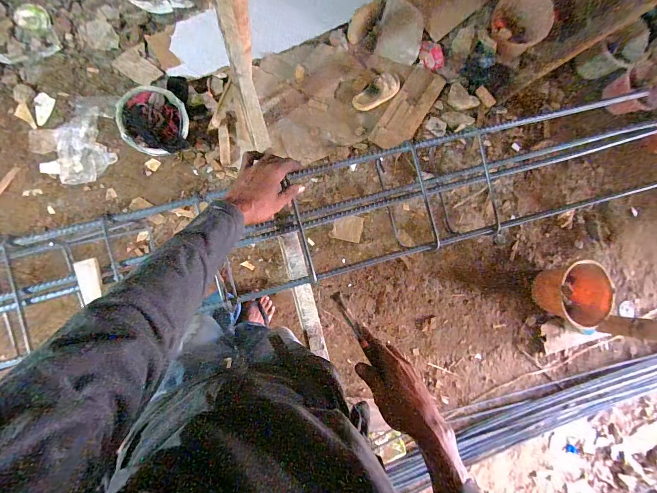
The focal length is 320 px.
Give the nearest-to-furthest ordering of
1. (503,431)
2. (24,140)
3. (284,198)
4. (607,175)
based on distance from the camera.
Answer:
1. (284,198)
2. (24,140)
3. (503,431)
4. (607,175)

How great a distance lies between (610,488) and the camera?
4.923ft

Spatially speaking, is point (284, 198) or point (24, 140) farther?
point (24, 140)

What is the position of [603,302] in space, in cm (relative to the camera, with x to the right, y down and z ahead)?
(109.8, 22.5, 126.6)

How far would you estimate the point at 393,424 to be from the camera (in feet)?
1.440

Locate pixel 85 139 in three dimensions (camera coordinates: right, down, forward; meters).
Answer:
(-0.971, -0.425, 1.267)

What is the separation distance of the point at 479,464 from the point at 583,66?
1810 millimetres

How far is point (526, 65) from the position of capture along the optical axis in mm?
1474

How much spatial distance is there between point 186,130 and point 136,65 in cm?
41.5

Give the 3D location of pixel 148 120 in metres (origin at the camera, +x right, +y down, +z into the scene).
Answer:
(-0.666, -0.465, 1.174)

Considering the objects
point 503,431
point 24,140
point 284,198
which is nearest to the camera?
point 284,198

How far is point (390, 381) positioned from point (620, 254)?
162.8cm

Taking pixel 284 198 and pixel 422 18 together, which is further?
pixel 422 18

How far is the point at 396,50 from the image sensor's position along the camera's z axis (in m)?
1.465

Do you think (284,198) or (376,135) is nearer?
(284,198)

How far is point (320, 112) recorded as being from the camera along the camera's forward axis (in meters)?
1.384

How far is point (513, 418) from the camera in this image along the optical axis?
141.6cm

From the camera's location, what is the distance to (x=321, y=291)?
132.8 cm

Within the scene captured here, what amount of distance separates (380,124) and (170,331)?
129.6cm

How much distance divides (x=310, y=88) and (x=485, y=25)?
89.5 cm

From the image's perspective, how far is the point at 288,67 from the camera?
138.5cm

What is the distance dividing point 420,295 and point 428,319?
108 millimetres

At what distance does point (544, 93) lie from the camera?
1.482m
